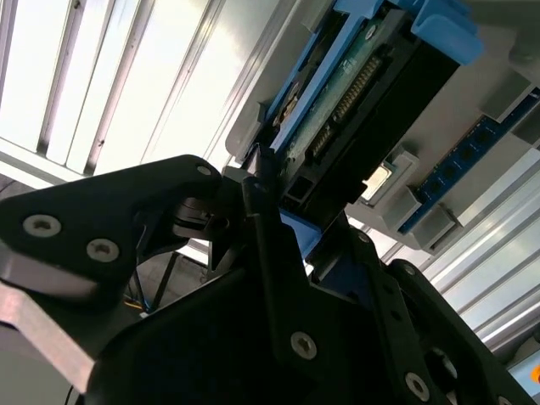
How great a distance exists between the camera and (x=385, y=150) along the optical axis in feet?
0.343

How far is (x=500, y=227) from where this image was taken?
0.310 metres

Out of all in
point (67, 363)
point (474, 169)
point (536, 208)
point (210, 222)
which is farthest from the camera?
point (536, 208)

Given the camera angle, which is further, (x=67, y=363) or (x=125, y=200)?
(x=125, y=200)

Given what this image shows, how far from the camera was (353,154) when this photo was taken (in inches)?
4.16

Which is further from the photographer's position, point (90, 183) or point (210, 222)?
point (210, 222)

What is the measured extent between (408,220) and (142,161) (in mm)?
227

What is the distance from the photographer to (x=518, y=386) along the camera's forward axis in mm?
85

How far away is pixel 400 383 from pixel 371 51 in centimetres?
8.9

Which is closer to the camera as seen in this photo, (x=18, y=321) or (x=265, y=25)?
(x=18, y=321)

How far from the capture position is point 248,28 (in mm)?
228

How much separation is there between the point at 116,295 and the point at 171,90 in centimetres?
21.7

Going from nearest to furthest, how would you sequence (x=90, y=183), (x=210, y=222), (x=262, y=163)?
1. (x=90, y=183)
2. (x=210, y=222)
3. (x=262, y=163)

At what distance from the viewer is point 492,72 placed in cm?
23.0

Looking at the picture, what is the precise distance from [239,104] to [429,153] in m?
0.152

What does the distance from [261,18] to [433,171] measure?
0.175 m

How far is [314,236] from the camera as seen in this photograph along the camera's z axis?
0.382 feet

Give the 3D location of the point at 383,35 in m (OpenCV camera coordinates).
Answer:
(0.034, -0.050, 0.100)

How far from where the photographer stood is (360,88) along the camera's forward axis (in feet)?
0.337

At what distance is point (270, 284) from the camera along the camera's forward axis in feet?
0.247

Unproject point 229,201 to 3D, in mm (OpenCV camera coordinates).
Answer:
(-13, 0, 110)

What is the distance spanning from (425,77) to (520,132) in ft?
0.687

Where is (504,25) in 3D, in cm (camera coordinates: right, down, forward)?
(8.6, -6.5, 12.2)
